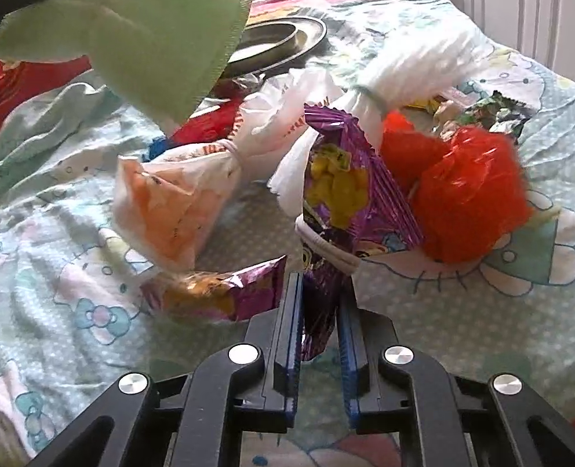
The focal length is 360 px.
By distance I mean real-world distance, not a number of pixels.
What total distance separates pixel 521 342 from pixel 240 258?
6.23 inches

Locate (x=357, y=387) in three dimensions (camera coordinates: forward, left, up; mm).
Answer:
(75, -15, -36)

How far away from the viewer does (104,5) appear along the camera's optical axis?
12.9 centimetres

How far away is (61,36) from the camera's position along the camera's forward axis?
5.11 inches

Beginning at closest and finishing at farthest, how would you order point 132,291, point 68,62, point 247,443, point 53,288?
point 247,443, point 132,291, point 53,288, point 68,62

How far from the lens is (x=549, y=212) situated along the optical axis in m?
0.17

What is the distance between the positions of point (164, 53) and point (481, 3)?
1.28m

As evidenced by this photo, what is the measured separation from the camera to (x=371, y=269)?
7.19 inches

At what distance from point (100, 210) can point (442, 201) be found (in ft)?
0.88

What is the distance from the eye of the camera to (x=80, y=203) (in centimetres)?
29.9

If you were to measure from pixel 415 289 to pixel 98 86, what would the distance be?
488 mm

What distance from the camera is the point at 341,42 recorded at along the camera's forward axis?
37.1 centimetres

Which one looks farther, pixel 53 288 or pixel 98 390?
pixel 53 288

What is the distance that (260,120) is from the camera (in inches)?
8.06

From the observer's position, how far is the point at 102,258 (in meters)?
0.24

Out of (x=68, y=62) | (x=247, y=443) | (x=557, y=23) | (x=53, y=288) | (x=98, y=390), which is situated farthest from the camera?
(x=557, y=23)

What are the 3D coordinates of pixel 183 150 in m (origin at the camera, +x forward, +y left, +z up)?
(0.198, 0.061, 0.047)

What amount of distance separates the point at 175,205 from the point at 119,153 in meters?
0.19

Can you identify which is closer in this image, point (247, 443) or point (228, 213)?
point (247, 443)

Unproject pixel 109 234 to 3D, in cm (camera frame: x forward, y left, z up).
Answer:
(24.6, 13.5, -0.4)

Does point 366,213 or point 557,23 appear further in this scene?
point 557,23

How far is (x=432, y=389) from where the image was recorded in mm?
67

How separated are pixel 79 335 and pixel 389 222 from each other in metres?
0.21
